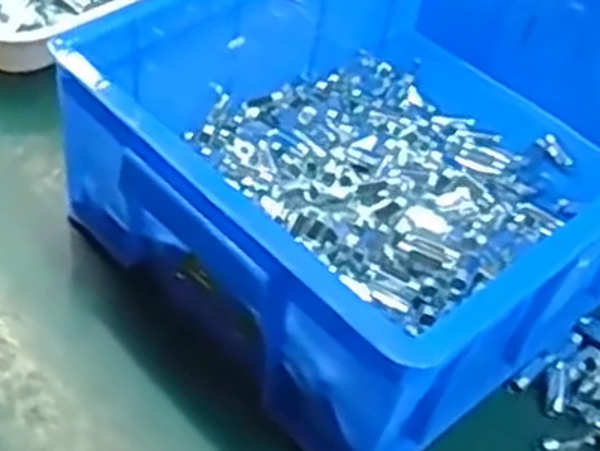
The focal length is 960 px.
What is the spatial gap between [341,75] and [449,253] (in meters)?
0.215

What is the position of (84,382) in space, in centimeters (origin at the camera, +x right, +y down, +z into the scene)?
(-11.7, 8.6, 50.9)

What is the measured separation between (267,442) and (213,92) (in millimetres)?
222

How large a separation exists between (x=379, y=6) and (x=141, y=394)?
33.7cm

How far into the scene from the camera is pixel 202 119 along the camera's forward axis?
0.595m

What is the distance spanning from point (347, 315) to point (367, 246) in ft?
0.288

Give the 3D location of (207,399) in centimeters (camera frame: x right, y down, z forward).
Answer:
(-5.1, 9.5, 52.3)

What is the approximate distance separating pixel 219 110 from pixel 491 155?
175 millimetres

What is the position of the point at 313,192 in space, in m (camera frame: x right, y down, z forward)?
(0.006, -0.018, 0.529)

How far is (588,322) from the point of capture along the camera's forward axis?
0.572m

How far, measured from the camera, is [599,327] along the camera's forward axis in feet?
1.869

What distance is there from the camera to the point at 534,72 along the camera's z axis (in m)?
0.686

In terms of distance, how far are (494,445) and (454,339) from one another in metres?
0.132

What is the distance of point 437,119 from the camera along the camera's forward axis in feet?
2.194

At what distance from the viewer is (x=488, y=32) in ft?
2.290

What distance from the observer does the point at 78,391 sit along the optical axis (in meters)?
0.505

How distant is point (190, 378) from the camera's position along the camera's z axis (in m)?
0.534

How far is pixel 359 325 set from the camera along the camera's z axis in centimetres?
40.8
